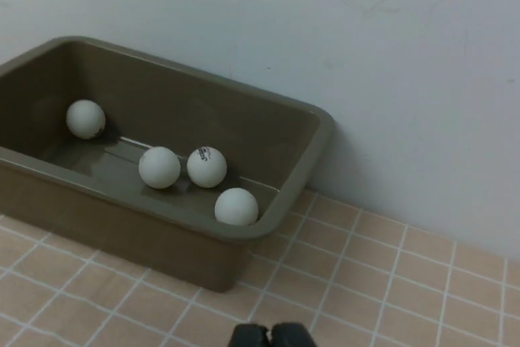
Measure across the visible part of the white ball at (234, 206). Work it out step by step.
True size ≈ 3.9 cm
Edges: (214, 206), (257, 206)
Apparent size = 257 − 214 = 43 px
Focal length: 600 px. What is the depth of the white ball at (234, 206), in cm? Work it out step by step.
Depth = focal length × true size ÷ apparent size = 600 × 3.9 ÷ 43 = 54.4 cm
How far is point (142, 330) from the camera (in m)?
0.456
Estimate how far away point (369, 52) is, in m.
0.540
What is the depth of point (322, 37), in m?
0.550
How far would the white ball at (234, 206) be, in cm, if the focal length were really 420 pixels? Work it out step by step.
Depth = focal length × true size ÷ apparent size = 420 × 3.9 ÷ 43 = 38.1 cm
